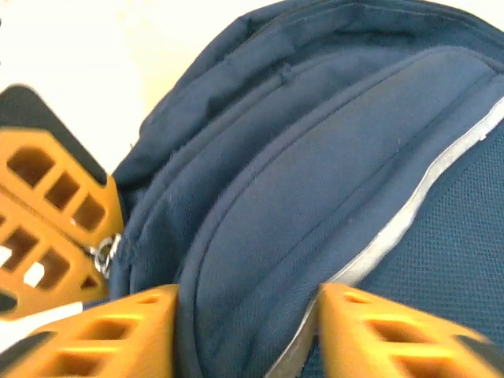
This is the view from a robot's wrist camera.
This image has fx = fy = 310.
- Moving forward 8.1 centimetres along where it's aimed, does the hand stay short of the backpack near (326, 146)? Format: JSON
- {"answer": false}
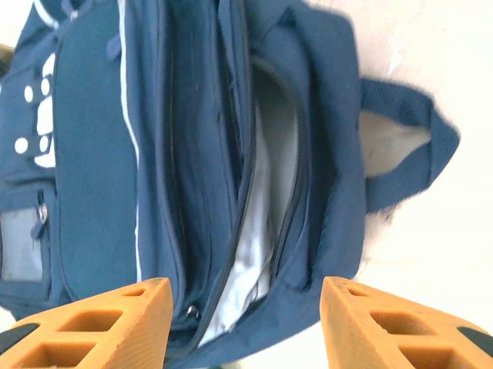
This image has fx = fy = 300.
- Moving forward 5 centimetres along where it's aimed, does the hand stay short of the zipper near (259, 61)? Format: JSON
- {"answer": true}
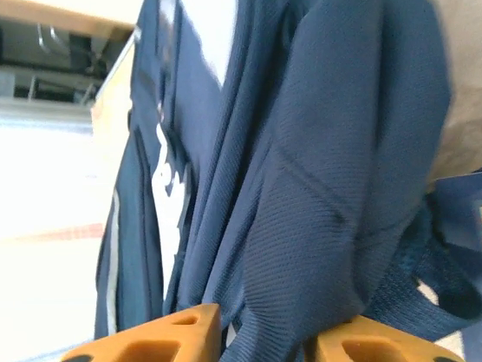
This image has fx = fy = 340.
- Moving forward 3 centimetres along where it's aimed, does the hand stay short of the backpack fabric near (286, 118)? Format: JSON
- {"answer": false}
